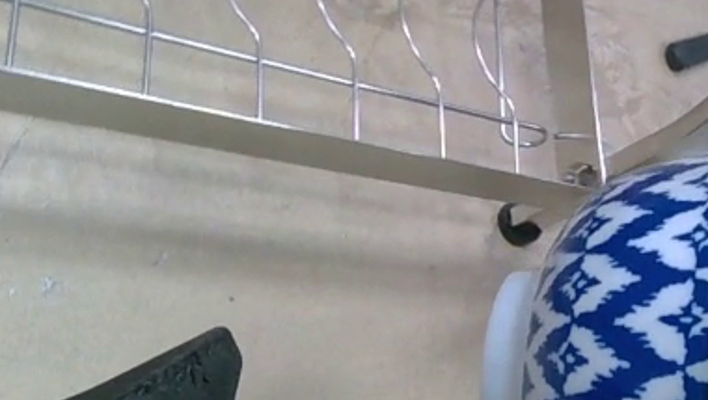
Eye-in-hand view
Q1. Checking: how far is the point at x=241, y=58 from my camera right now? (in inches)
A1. 14.0 inches.

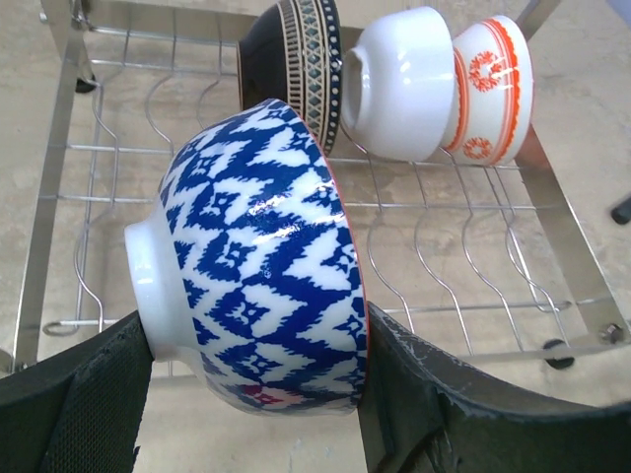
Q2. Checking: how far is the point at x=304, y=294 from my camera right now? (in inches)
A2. 4.1 inches.

